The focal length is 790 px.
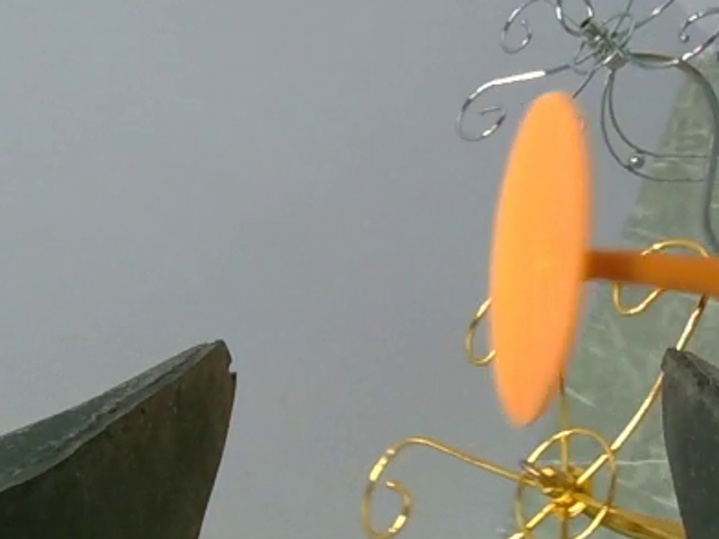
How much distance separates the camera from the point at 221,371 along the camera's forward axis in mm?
150

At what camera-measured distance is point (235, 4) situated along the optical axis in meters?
0.696

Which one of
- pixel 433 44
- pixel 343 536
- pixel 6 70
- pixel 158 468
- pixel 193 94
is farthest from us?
pixel 433 44

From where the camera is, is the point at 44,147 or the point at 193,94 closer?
the point at 44,147

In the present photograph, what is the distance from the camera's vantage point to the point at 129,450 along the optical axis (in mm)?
111

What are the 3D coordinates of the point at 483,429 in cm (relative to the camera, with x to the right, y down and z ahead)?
(13.0, 16.6, 81.1)

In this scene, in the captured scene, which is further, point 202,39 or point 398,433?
point 398,433

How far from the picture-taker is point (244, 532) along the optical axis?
68.7cm

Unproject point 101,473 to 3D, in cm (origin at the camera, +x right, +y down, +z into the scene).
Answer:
(-3.1, 2.5, 10.3)

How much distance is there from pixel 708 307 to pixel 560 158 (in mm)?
669

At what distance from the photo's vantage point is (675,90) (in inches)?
38.79

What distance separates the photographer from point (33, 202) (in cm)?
61.7

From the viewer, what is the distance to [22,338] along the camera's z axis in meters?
0.610

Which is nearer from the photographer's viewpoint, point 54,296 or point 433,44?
point 54,296

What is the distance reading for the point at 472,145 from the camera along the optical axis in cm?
81.6

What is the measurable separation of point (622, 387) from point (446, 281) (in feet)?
0.698

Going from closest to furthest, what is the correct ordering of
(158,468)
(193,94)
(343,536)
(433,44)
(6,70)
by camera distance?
(158,468) → (6,70) → (193,94) → (343,536) → (433,44)

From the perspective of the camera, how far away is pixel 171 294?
0.663 metres

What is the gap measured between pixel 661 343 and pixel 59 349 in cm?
55.0

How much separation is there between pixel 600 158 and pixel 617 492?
0.400 m

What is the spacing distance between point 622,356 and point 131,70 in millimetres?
543

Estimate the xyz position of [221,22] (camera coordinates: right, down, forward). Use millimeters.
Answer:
(-113, -208, 689)

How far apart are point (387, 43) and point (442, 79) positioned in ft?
0.227
